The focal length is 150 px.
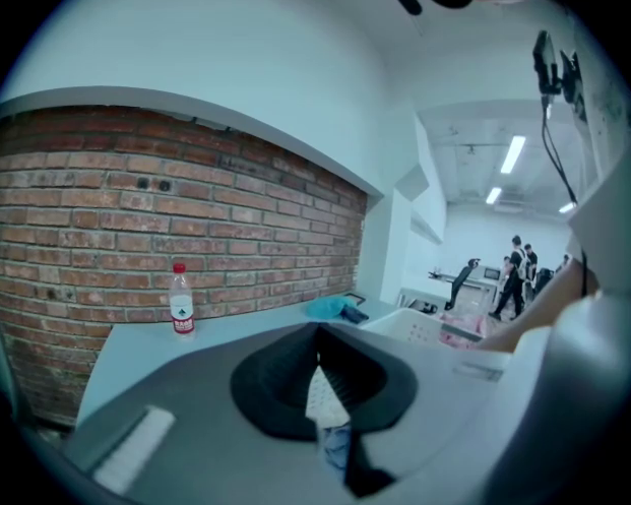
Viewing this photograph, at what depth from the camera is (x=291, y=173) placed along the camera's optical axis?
0.61m

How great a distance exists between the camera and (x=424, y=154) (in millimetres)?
825

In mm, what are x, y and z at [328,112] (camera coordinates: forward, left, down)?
(517, -58, -608)

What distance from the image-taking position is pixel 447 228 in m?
4.07

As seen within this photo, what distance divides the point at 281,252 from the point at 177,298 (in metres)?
0.42

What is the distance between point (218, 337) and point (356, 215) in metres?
0.96

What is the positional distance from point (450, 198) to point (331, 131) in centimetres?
580.9

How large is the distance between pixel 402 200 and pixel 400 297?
0.84m

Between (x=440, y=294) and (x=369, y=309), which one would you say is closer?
(x=369, y=309)

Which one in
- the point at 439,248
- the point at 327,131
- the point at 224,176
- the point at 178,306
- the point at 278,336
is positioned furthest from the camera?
the point at 439,248

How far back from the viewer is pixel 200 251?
0.44 m

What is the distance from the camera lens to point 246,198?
0.51 meters

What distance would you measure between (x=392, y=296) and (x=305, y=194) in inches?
39.46

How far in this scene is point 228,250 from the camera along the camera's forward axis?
499 millimetres

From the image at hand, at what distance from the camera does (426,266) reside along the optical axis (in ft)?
9.90

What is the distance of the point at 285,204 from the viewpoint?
2.041ft

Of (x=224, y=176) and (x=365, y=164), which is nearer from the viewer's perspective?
(x=224, y=176)

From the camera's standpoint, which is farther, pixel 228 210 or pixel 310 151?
pixel 310 151

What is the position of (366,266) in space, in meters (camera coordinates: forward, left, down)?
(1.040, -0.356, 0.101)

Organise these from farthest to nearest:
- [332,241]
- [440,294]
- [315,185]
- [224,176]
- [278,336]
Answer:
[440,294]
[332,241]
[315,185]
[224,176]
[278,336]

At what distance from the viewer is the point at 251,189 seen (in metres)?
0.52

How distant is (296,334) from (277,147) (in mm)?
682

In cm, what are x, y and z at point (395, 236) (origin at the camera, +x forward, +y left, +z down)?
(98.1, -55.4, -11.0)
